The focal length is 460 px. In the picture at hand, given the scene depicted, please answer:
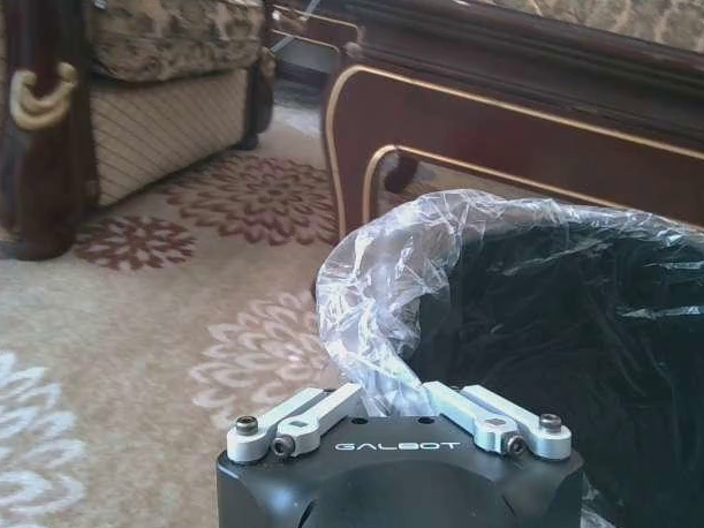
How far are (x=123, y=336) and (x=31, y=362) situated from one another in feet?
0.371

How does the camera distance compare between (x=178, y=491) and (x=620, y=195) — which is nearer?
(x=178, y=491)

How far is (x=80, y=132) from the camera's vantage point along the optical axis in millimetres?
759

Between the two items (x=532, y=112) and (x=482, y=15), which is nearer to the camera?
(x=482, y=15)

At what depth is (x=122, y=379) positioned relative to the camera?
592 mm

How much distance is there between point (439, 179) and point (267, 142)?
0.609 metres

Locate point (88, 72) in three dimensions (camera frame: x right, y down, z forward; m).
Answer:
(-0.424, -0.309, 0.738)

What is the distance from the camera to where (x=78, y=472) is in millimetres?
476

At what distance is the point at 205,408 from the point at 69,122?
19.84 inches

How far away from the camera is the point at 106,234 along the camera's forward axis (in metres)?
0.883

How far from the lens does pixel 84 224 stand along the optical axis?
90.0 centimetres

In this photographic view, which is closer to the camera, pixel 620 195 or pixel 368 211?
pixel 620 195

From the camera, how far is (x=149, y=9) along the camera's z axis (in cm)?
77.2

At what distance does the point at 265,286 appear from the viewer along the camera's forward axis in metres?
0.842

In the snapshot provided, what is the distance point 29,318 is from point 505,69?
739mm

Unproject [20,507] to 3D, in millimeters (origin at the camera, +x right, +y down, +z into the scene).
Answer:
(-320, 236, 436)

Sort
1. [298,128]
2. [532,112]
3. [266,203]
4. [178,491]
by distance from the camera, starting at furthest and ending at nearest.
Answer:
[298,128]
[266,203]
[532,112]
[178,491]

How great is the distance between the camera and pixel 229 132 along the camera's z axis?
4.268ft

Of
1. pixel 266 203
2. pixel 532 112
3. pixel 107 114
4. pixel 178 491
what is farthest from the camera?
pixel 266 203

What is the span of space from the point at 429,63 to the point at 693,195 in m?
0.394

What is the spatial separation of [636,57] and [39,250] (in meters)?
0.911

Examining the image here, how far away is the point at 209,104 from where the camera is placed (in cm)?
114.6

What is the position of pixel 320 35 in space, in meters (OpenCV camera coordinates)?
(-0.122, -0.902, 1.806)
